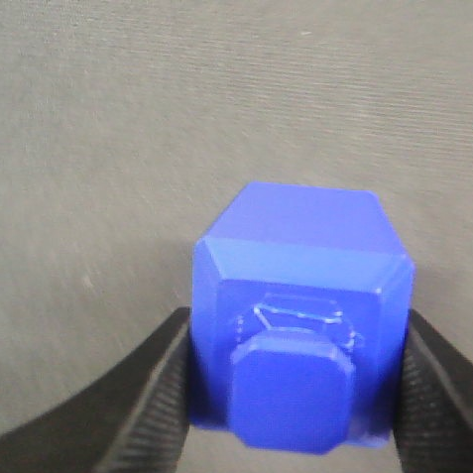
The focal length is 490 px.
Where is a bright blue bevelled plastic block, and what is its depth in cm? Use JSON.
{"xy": [302, 275], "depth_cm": 10.3}
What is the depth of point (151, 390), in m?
0.082
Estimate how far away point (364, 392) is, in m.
0.104
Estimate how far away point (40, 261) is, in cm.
25.6
